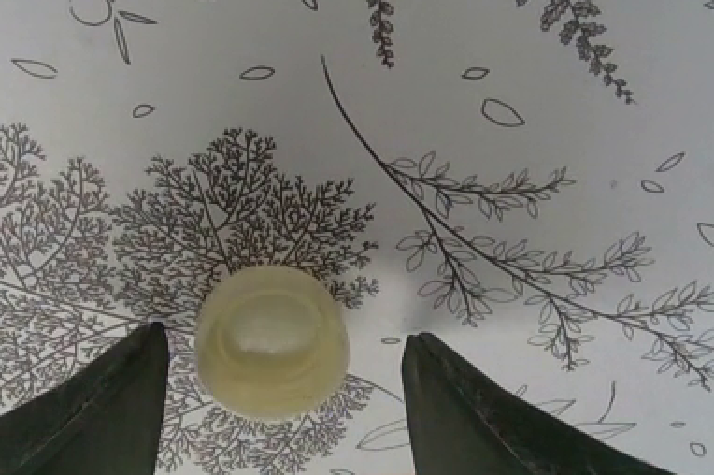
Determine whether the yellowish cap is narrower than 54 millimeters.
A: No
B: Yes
B
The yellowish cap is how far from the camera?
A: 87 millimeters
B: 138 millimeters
B
